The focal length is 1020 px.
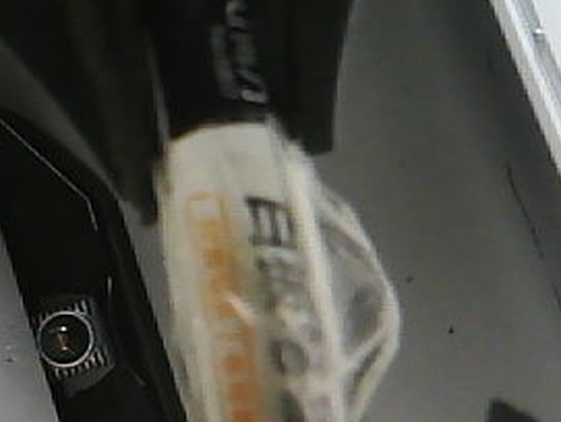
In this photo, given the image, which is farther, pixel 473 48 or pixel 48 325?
pixel 473 48

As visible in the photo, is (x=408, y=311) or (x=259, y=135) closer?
(x=259, y=135)

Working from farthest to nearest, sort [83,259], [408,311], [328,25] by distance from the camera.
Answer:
[408,311] → [83,259] → [328,25]

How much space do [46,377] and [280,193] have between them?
2.594 ft

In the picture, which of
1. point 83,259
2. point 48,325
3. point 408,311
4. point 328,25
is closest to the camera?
point 328,25

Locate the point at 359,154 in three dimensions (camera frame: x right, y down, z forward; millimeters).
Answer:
(85, -61, 1104)

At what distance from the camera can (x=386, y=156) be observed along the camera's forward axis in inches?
43.44

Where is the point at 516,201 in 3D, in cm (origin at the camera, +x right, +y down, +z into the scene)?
(25.0, -1.0, 109.4)

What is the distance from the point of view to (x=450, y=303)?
107.3 cm

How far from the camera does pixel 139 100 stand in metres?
0.119

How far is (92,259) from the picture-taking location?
0.972m

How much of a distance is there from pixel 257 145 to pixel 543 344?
3.260 ft

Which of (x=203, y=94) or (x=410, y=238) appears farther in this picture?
(x=410, y=238)

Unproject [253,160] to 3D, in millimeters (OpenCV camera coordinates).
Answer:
(-3, -6, 120)

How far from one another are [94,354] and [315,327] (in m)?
0.806

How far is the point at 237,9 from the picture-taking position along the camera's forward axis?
125 mm

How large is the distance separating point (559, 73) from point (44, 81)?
1.063 feet

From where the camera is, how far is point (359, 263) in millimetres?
129

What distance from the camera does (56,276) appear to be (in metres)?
0.936

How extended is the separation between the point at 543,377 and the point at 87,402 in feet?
1.536

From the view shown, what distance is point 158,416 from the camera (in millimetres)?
967

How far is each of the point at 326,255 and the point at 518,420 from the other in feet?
0.095

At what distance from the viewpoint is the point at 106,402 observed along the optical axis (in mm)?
922
